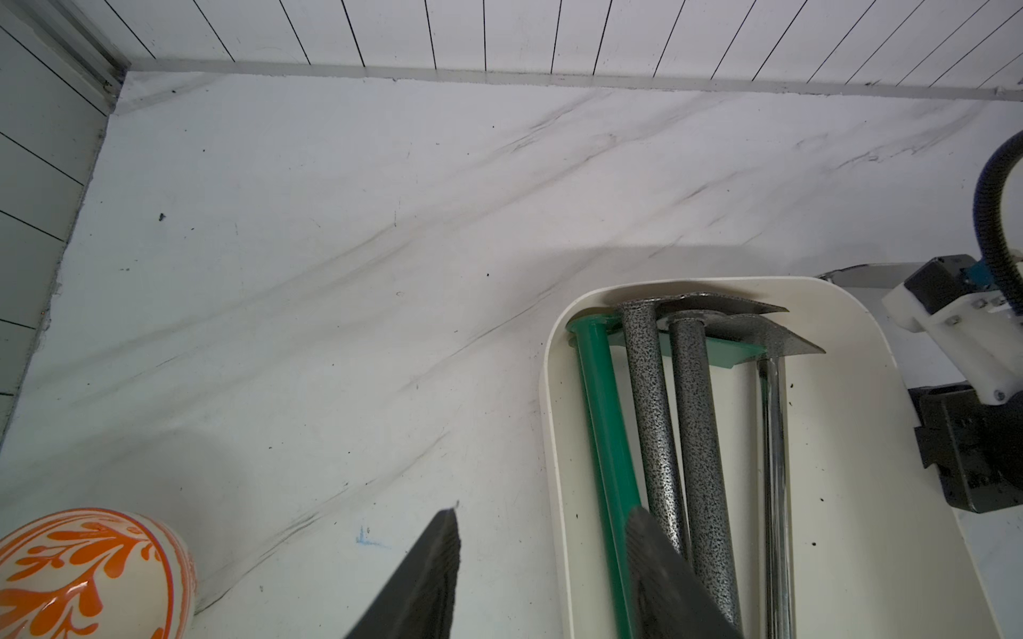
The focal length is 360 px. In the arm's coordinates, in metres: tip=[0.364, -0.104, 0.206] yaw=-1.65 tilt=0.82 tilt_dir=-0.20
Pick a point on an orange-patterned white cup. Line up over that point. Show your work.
Orange-patterned white cup: pixel (122, 597)
Going straight down, the gripper lands at: (495, 479)
Error right in the image ≈ -0.191 m
Error up in the image ≈ -0.048 m
Image right, in the arm's axes = (cos(yaw), sin(yaw)) = (cos(-1.65), sin(-1.65)) = (-0.079, -0.997)
Image up, in the arm's axes = (-sin(yaw), cos(yaw)) = (0.997, -0.079)
Move = error right * image right + error up * image up = -0.191 * (-0.079, -0.997) + (-0.048) * (0.997, -0.079) = (-0.033, 0.194) m
Goal = tip + move = (0.364, -0.104) + (-0.033, 0.194) = (0.331, 0.090) m
Length of the move = sqrt((-0.033)^2 + 0.194^2) = 0.197 m
Lined up before moving (within 0.02 m)? 0.197 >= 0.02, so no
